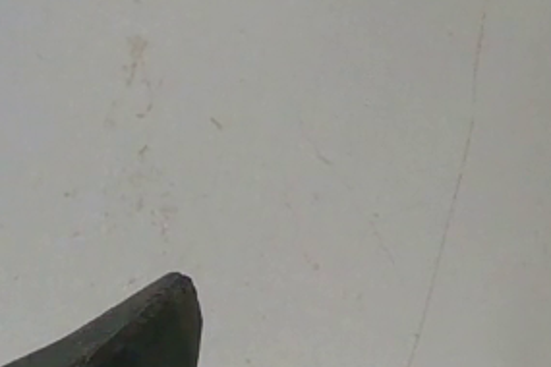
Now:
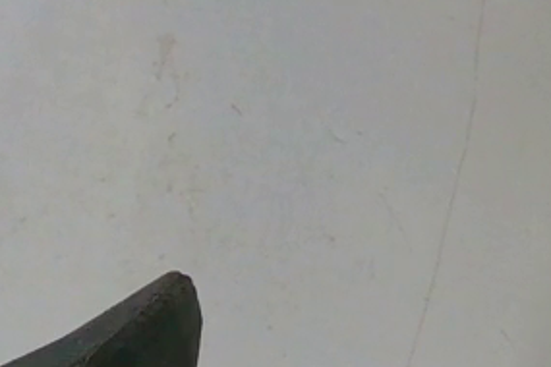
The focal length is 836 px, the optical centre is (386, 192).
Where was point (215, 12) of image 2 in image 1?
[192, 14]
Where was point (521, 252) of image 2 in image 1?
[517, 287]
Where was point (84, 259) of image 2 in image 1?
[44, 282]
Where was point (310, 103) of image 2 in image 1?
[295, 119]
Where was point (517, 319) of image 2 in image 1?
[511, 358]
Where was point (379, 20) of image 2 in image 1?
[372, 31]
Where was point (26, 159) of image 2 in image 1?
out of view
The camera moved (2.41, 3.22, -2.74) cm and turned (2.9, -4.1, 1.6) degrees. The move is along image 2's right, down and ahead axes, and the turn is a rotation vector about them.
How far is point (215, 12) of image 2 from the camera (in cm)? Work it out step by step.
In image 1: (192, 14)
Lens distortion: small
Corrected for the turn = (192, 14) rotated by (-2.9, 4.1, -1.6) degrees = (251, 64)
Shift in y = 64 - 12 = 52 px
Pixels from centre = 64 - 192 = -128 px
Depth = (focal length * move down - pixels from centre * move ahead) / shift = (836 * 3.22 - (-128) * (-2.74)) / 52 = (2691.92 - 350.72) / 52 = 2341.2 / 52 = 45.0 cm
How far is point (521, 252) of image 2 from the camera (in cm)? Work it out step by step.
In image 1: (517, 287)
Lens distortion: small
Corrected for the turn = (517, 287) rotated by (-2.9, 4.1, -1.6) degrees = (584, 327)
Shift in y = 327 - 252 = 75 px
Pixels from centre = 327 - 192 = 135 px
Depth = (focal length * move down - pixels from centre * move ahead) / shift = (836 * 3.22 - 135 * (-2.74)) / 75 = (2691.92 - (-369.9)) / 75 = 3061.82 / 75 = 40.8 cm
